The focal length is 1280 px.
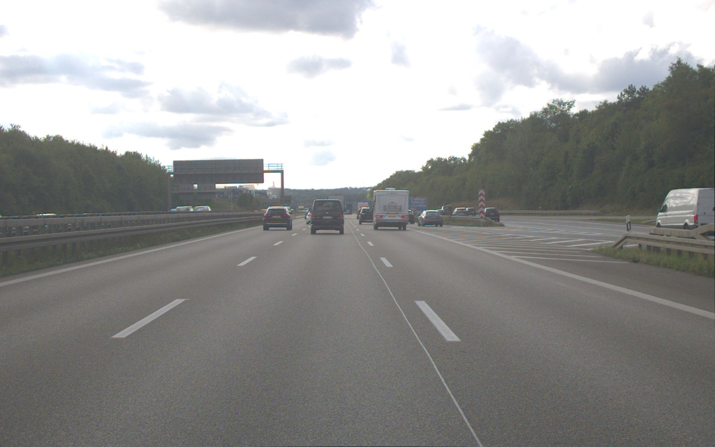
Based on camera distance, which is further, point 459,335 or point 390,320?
point 390,320

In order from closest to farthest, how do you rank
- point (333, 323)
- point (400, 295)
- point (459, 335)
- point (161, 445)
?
point (161, 445), point (459, 335), point (333, 323), point (400, 295)

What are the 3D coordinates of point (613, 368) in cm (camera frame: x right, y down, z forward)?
(248, 143, 1223)

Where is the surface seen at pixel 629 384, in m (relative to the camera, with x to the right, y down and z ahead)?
(2.39, 1.43, 11.12)

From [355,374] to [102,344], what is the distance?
144 inches

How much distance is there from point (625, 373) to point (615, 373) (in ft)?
0.75

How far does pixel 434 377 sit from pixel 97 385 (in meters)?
3.00

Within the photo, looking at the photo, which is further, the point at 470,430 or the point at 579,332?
the point at 579,332

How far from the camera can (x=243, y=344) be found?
46.1 ft

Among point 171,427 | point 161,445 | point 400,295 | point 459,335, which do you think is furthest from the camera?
point 400,295

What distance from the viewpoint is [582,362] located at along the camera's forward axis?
1274 cm

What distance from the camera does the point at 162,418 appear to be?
29.9ft

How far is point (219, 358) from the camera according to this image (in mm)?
12618

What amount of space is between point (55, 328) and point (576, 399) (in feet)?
25.1

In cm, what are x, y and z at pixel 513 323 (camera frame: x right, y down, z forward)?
(209, 137, 1688)

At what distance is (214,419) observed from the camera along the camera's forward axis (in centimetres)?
908

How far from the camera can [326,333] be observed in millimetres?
15323

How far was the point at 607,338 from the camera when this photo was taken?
583 inches

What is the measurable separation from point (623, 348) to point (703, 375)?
7.37 ft

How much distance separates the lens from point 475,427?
903 cm

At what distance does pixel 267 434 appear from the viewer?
340 inches

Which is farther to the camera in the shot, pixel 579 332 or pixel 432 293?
pixel 432 293

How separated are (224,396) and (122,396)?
81 centimetres
